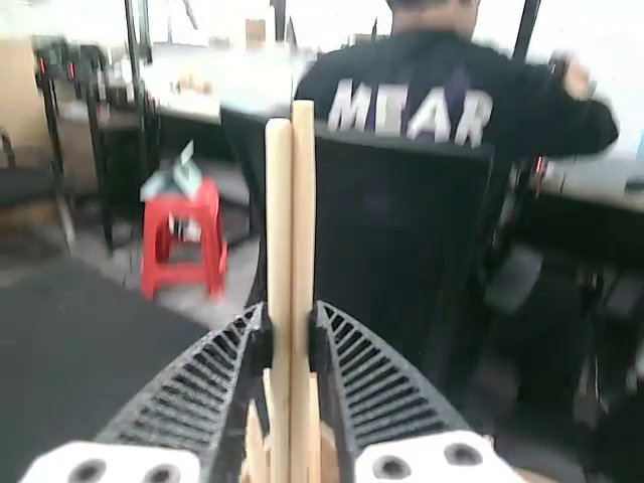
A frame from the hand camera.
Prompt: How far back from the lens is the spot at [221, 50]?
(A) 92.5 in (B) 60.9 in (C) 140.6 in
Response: A

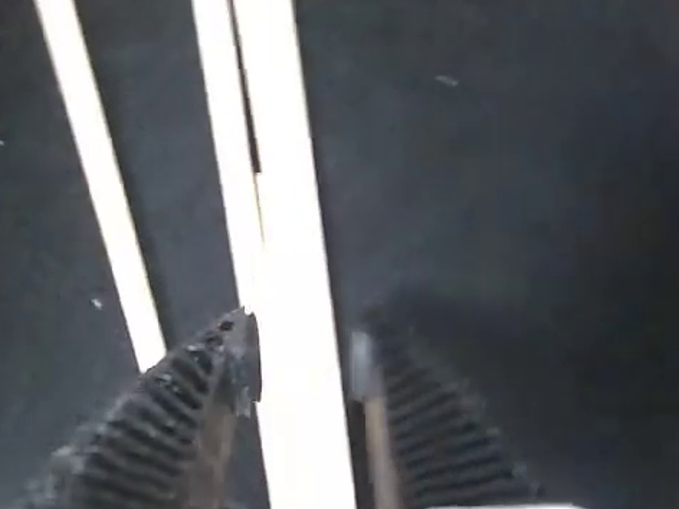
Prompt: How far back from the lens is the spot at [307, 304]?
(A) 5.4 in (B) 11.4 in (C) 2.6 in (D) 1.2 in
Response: A

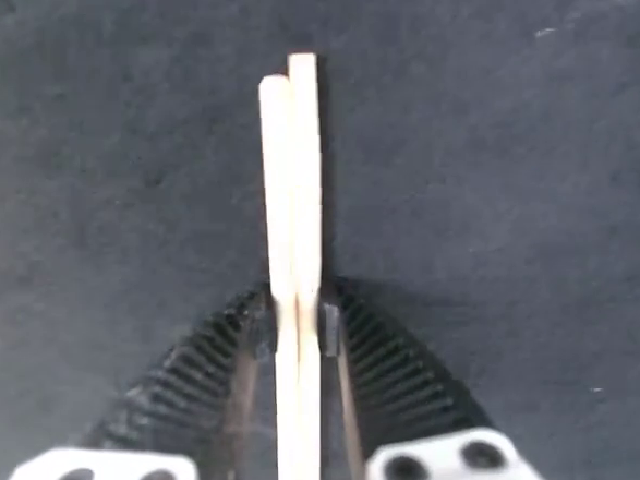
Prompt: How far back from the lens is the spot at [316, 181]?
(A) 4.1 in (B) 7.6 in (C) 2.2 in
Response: A

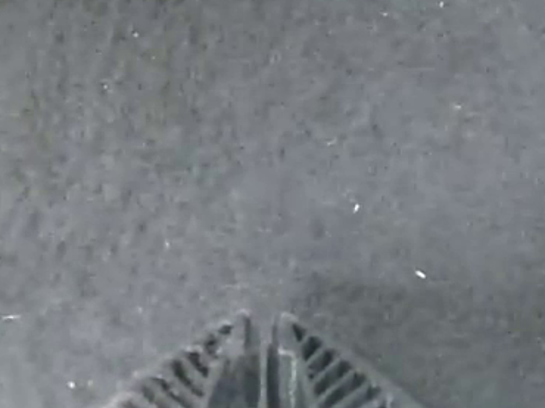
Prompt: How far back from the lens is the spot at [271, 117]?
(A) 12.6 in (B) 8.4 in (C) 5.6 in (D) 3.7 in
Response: C

